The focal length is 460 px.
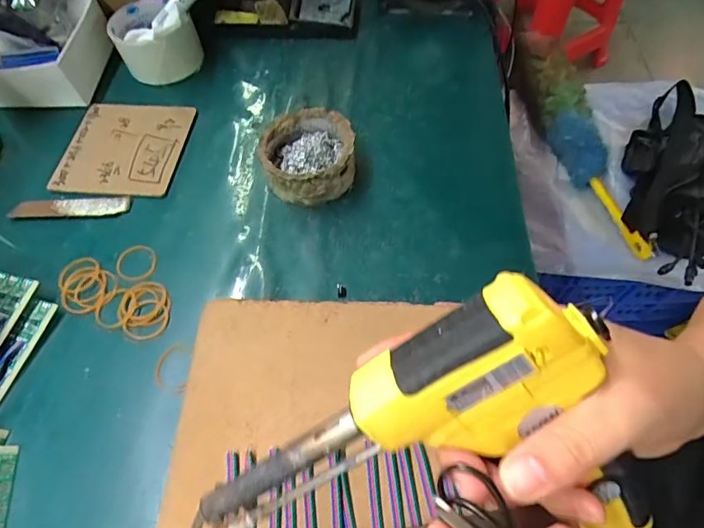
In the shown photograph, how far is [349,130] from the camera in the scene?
1.325 ft

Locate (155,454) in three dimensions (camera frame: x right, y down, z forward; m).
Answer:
(-0.131, 0.127, 0.310)

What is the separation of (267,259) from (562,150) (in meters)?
0.72

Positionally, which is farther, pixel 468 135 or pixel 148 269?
pixel 468 135

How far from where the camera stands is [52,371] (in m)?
0.34

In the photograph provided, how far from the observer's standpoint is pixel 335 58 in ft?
1.68

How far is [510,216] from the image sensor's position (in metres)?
0.38

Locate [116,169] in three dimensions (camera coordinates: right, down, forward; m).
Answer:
(-0.222, -0.089, 0.441)

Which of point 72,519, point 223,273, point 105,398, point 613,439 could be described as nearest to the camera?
point 613,439

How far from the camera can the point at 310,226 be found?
39.6cm

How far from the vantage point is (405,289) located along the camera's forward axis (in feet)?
1.17

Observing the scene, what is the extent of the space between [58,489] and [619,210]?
34.65 inches

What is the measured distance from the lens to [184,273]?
1.237 feet

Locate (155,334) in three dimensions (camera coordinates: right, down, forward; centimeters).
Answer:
(-14.8, 5.3, 35.2)

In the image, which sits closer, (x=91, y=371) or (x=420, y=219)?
(x=91, y=371)

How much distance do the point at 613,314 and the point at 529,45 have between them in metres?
0.59

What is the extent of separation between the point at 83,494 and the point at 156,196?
0.801ft

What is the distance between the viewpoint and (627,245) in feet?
2.52

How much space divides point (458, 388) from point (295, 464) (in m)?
0.08

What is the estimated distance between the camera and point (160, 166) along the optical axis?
44.0 centimetres

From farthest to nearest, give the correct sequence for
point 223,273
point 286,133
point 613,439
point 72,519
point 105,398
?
point 286,133 > point 223,273 > point 105,398 > point 72,519 > point 613,439

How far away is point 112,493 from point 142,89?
408 millimetres

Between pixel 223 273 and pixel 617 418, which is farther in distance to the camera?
pixel 223 273
